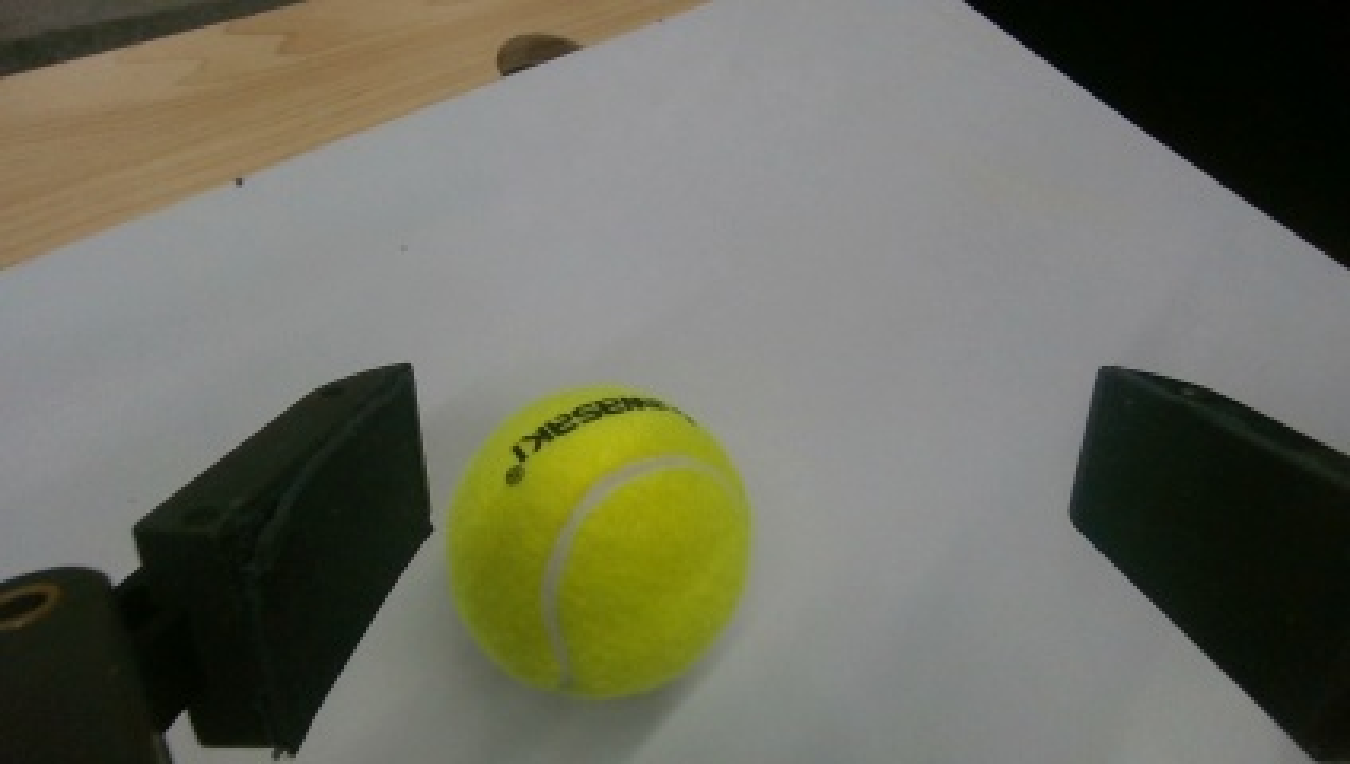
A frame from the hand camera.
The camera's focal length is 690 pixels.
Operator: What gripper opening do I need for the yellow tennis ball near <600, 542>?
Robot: approx. 0.06 meters
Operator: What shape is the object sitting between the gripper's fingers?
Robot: It is round, like a sphere.
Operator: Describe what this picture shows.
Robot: A yellow tennis ball with black lettering sits on a white surface between the two dark fingers of a gripper.
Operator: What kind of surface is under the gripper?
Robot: It is a plain, flat white surface with light wood along one edge.
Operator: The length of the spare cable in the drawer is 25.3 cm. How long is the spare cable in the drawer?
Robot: 25.3 cm
